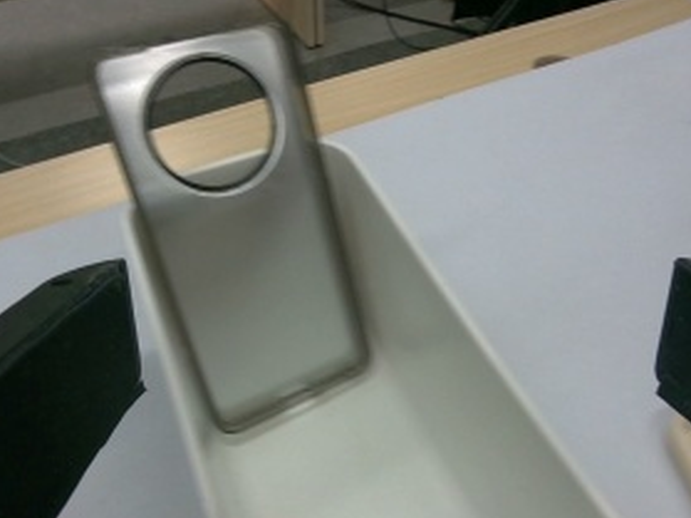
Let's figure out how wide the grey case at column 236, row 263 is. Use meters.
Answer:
0.074 meters.
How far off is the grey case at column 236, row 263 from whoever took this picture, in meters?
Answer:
0.227 meters.
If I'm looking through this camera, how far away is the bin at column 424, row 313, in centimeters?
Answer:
20.4 centimeters.
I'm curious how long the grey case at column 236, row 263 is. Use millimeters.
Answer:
162 millimeters.
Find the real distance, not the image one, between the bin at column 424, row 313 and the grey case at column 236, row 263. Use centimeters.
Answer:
8.2 centimeters.
